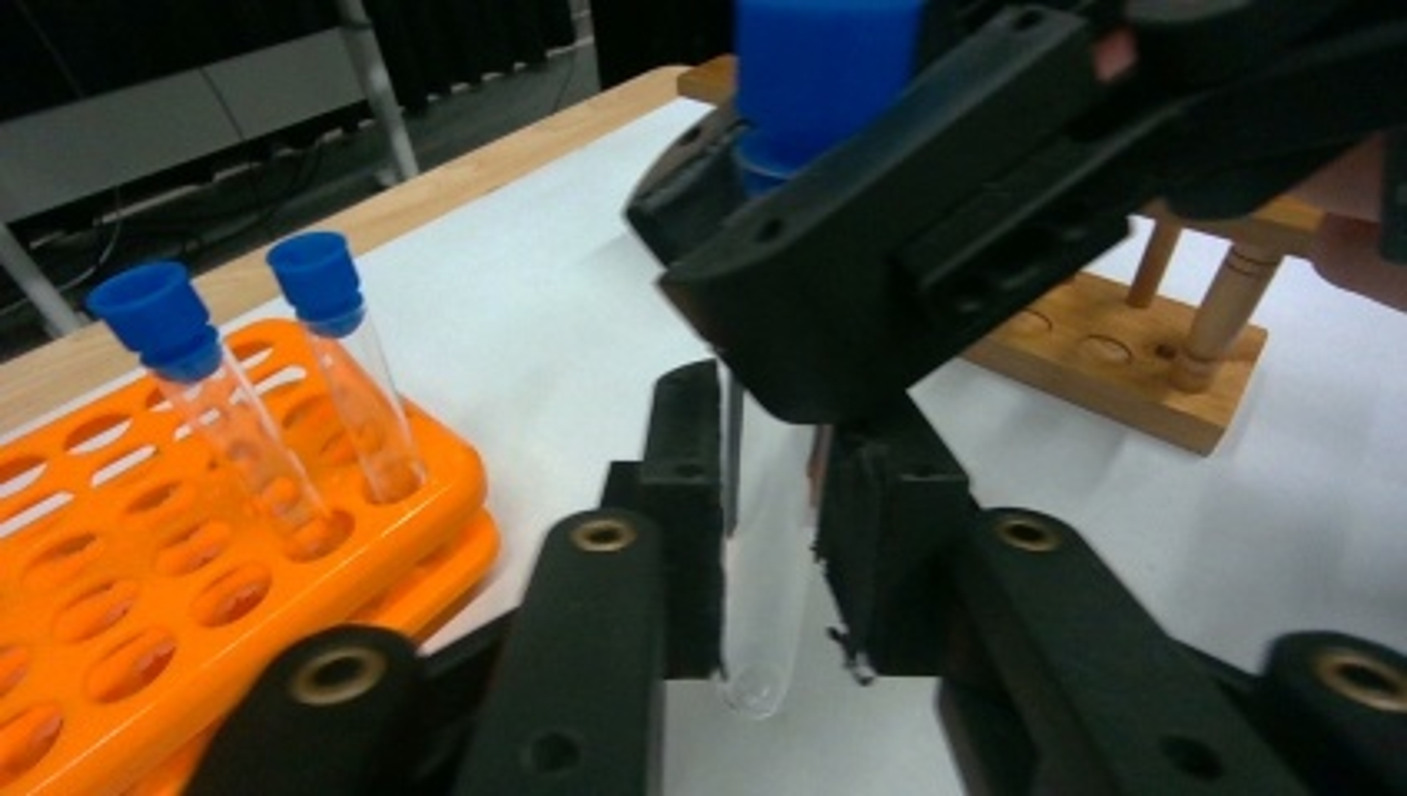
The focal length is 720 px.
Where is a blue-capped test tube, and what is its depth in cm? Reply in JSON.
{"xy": [310, 260], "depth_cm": 15.0}
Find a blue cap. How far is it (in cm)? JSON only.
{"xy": [147, 306], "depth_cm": 13.0}
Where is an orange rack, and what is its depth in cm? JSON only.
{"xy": [157, 592], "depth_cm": 17.2}
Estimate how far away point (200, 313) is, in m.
0.138
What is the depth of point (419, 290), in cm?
35.0
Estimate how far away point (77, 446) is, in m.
0.217
